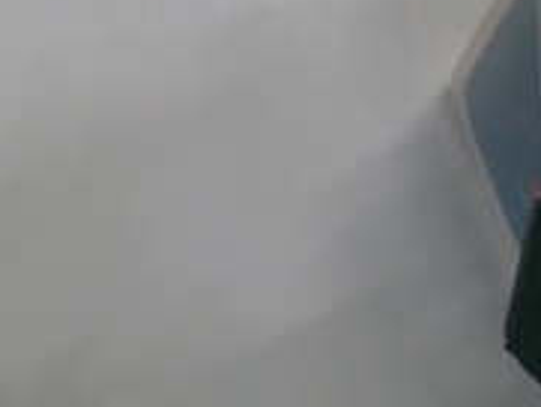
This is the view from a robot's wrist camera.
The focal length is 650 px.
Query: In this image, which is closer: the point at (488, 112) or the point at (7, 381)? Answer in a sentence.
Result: Pretty sure it's the point at (7, 381).
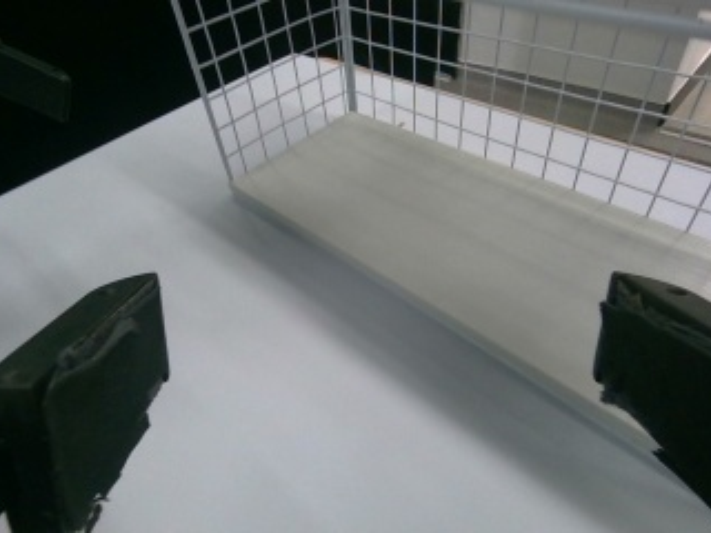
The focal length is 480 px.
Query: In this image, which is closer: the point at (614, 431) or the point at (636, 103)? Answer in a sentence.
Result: Pretty sure it's the point at (614, 431).
